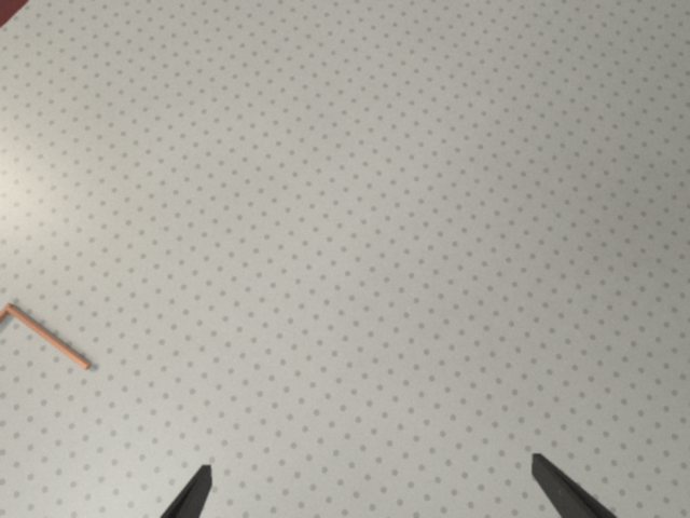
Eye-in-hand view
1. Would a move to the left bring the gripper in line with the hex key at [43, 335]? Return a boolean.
True
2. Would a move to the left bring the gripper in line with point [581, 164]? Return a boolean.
False
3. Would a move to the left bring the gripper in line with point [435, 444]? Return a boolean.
False
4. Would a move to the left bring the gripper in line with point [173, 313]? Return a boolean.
True
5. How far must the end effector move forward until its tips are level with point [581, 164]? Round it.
~5 in
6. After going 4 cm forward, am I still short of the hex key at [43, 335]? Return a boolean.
True
